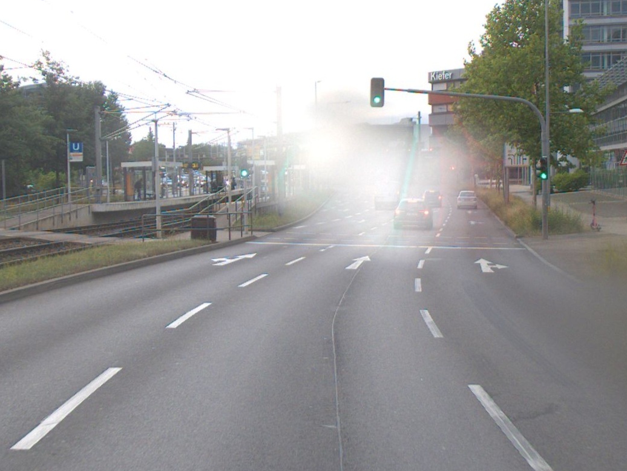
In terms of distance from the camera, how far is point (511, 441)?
6470 millimetres

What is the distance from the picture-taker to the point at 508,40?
48.0 m

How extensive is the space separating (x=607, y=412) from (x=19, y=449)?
430cm

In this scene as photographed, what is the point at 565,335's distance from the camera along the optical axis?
39.3ft

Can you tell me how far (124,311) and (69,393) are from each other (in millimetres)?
6023

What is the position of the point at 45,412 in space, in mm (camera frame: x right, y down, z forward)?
(-1956, 1230, 7194)

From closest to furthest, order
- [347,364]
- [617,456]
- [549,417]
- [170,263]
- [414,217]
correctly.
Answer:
[617,456], [549,417], [347,364], [170,263], [414,217]

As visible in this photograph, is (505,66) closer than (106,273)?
No

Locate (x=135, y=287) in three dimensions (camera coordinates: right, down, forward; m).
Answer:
(-3.20, 0.88, 17.59)

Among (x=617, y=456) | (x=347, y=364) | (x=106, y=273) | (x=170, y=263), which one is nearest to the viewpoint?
(x=617, y=456)

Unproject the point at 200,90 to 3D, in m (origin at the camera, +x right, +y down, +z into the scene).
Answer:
(-6.67, -8.10, 57.29)

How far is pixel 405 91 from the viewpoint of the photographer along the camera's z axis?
122ft

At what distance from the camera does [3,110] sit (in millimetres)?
74301

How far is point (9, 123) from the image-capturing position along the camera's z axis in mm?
72958

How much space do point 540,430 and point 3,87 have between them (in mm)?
73860

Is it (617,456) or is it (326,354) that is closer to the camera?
(617,456)

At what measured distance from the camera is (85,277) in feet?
60.6

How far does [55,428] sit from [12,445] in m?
0.42

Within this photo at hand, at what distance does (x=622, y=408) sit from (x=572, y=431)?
0.90m

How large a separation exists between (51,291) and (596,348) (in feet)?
30.7

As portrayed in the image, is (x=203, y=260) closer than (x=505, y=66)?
Yes

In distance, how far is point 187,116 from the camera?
56.3m

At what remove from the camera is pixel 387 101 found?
36.9 m
